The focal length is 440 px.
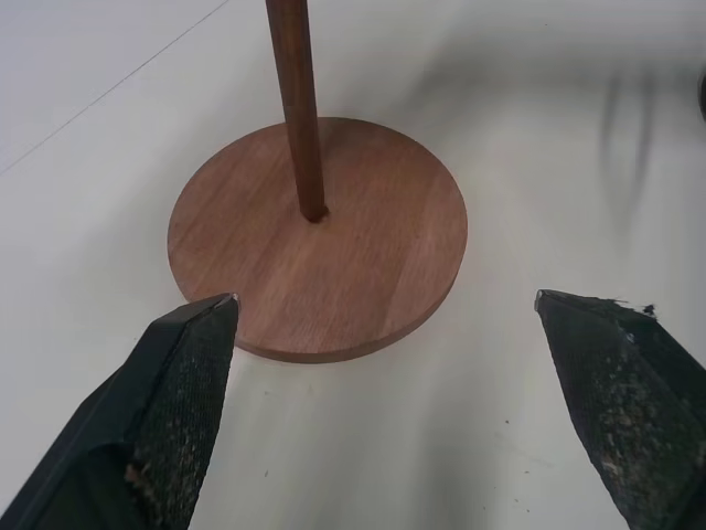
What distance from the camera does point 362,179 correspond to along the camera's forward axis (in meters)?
0.214

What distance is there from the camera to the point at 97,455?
0.055m

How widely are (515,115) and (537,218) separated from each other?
0.080 m

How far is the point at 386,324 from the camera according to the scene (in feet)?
0.560

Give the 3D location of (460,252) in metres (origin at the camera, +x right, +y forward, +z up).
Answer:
(0.047, 0.190, 0.007)

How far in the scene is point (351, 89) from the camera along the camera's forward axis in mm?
275

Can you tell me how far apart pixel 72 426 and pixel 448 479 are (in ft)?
0.410

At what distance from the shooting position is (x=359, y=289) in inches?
7.06

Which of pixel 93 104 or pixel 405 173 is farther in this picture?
pixel 93 104

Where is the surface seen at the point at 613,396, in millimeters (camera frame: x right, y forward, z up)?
(45, 74, -22)

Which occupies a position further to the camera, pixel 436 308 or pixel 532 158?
pixel 532 158

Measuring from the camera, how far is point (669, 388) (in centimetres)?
6.2

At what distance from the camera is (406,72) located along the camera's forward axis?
28.5 cm

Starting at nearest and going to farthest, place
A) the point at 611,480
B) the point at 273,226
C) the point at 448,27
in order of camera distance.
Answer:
the point at 611,480
the point at 273,226
the point at 448,27

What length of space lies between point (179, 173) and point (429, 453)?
18.4 cm

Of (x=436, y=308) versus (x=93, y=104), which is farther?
(x=93, y=104)

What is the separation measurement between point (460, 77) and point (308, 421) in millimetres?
233

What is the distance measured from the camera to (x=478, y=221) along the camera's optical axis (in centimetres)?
21.5

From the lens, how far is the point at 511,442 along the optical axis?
0.507ft

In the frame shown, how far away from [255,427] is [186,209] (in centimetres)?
10.6

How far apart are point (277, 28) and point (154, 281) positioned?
0.122m

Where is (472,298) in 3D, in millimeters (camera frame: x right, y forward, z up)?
(52, 190, -14)

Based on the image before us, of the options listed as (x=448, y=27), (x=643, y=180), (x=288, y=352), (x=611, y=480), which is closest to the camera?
(x=611, y=480)
